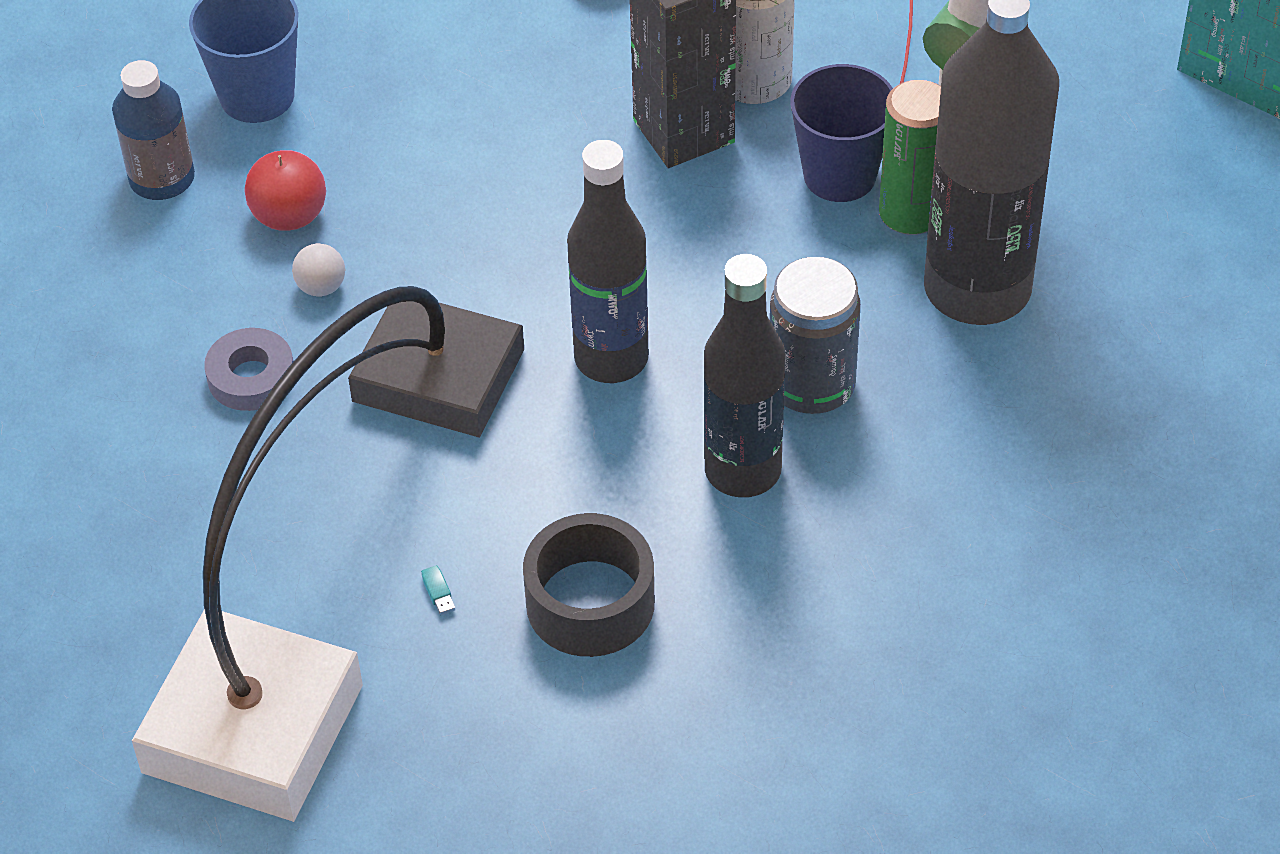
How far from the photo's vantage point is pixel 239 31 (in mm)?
2475

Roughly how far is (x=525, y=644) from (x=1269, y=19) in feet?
2.691

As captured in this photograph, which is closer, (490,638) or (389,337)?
(490,638)

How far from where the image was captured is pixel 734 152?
7.998 feet

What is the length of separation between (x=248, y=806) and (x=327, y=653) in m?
0.122

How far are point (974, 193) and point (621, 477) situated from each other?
0.347 meters

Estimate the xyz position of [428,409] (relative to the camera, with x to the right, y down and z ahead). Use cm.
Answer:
(-16.5, -1.4, 224.7)

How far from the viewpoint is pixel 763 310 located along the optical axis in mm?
2073

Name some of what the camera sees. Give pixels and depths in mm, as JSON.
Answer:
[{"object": "cup", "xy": [840, 129], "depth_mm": 2419}]

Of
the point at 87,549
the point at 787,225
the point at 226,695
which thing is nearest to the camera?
the point at 226,695

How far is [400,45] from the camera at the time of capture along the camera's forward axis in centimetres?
252.5

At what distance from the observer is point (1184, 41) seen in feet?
8.064

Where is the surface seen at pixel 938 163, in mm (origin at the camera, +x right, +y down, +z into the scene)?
(229, -202, 2214)

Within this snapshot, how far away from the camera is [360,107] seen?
2.479 meters

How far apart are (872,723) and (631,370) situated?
368mm

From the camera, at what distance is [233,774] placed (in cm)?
201.9

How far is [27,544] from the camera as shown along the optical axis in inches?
86.59

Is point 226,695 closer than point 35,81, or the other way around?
point 226,695
